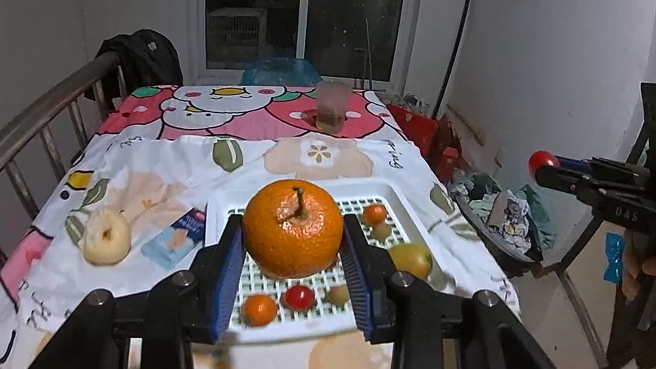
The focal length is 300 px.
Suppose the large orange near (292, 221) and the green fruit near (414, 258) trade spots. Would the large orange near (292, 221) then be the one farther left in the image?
No.
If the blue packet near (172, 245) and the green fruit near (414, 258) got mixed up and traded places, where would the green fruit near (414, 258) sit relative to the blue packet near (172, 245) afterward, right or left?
Left.
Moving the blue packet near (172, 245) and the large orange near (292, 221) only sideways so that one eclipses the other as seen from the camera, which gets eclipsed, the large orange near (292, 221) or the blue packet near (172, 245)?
The blue packet.
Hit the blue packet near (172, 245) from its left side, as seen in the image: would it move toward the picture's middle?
Yes.
